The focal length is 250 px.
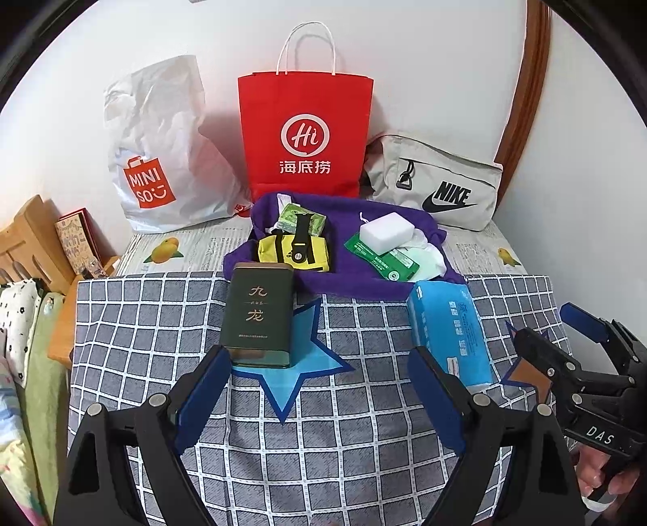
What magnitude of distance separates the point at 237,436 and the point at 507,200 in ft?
2.925

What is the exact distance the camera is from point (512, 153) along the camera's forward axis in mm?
501

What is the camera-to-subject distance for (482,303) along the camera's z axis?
0.365 meters

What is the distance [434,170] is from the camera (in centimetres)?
43.5

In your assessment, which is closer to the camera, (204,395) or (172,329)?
(204,395)

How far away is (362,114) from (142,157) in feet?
1.214

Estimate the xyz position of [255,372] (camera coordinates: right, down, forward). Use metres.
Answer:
(-0.079, 0.113, 0.288)

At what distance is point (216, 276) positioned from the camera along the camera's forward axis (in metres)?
0.353

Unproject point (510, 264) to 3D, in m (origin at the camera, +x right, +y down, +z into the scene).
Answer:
(0.444, -0.039, 0.452)

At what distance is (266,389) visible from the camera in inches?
10.80

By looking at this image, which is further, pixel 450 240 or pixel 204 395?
pixel 450 240

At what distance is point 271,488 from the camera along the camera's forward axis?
0.194m

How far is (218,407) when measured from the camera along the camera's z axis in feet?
0.816

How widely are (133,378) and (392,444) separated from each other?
347 millimetres

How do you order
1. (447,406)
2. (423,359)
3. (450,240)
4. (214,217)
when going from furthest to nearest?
1. (450,240)
2. (214,217)
3. (423,359)
4. (447,406)

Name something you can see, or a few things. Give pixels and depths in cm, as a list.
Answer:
- dark green tin (257,316): 26.7 cm
- red paper bag (305,134): 38.2 cm
- crumpled white wrapper (425,253): 36.9 cm
- white sponge (386,233): 37.2 cm
- blue star (299,368): 29.4 cm
- black strap (301,239): 38.9 cm

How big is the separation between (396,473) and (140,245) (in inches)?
22.68

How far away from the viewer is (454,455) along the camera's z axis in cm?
21.9
